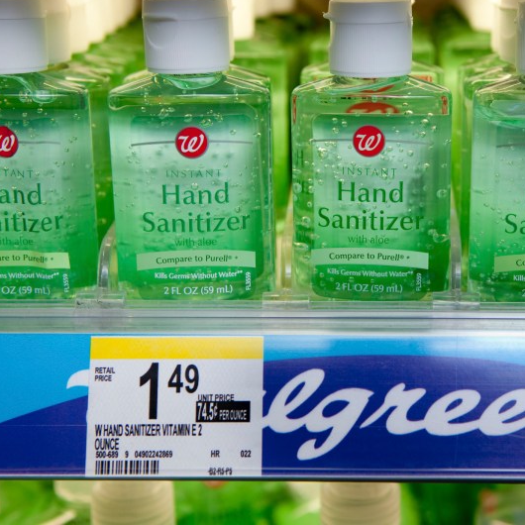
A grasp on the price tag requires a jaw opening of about 48 mm.
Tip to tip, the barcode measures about 18 mm.
